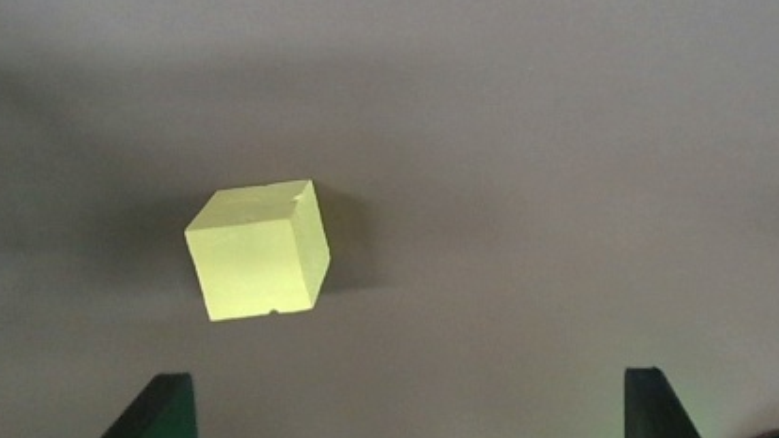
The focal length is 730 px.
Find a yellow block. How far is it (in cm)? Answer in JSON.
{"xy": [256, 239], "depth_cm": 40.3}
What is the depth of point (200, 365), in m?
0.51
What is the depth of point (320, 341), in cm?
49.4
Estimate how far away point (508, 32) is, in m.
0.42
